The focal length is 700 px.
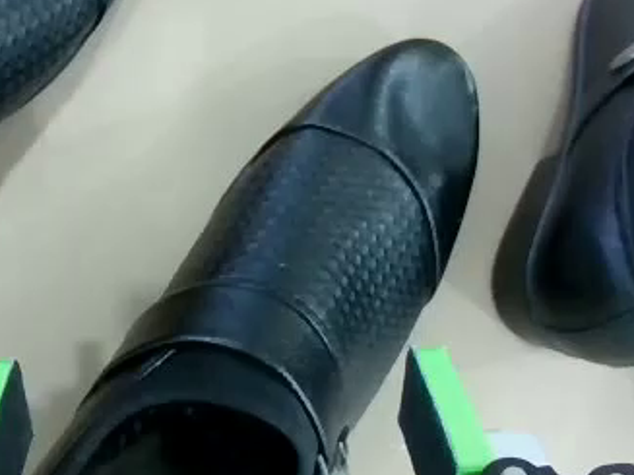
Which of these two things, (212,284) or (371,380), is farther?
(371,380)

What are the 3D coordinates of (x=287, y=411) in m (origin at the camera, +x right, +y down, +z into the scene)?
(-0.006, 0.043, 0.169)

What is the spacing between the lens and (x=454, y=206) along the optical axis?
0.863 feet

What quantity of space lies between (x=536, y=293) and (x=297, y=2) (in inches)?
5.91

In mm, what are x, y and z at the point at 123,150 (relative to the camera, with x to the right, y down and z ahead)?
(-72, -32, 253)

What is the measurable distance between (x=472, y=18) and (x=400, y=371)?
6.16 inches

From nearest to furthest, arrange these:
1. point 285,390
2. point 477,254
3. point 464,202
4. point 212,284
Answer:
point 285,390 → point 212,284 → point 464,202 → point 477,254

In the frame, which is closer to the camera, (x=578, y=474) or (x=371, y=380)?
(x=371, y=380)

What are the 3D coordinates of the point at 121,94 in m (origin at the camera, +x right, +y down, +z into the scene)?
(-0.073, -0.054, 0.254)

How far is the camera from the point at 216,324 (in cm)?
18.1

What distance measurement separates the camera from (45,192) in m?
0.24

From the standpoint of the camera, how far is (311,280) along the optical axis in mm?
206

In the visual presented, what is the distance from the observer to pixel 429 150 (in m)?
0.25

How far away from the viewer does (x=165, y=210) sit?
0.26m

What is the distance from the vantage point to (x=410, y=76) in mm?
255

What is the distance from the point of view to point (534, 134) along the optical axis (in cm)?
30.8

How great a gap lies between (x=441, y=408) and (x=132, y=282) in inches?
6.26

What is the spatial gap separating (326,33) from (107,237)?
0.12 meters

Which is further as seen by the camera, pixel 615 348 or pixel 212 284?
pixel 615 348

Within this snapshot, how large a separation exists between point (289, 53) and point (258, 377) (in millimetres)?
150

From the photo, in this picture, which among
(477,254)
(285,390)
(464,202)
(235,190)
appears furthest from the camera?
(477,254)

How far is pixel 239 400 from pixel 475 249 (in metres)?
0.16

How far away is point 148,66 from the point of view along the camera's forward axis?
0.26 m
